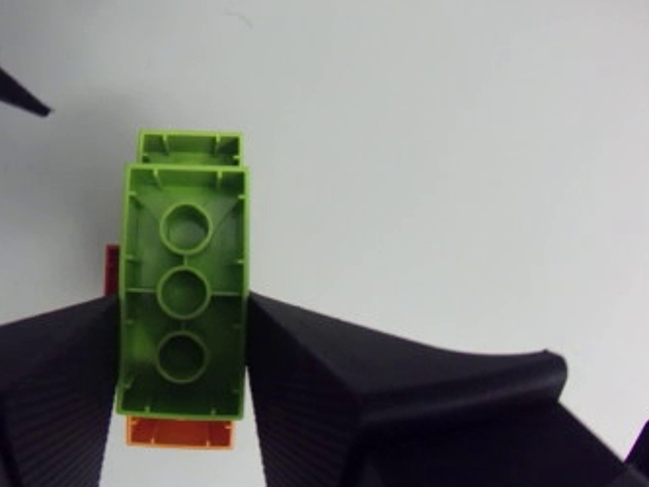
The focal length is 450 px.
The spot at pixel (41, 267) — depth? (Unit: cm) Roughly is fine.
20 centimeters

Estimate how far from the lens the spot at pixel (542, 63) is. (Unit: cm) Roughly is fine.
30 centimeters

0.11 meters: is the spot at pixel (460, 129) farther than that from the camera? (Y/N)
Y

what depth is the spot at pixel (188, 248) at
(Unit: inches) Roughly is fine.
4 inches

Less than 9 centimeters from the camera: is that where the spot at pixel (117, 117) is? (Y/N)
N

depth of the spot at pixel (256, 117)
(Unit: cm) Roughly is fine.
24 centimeters

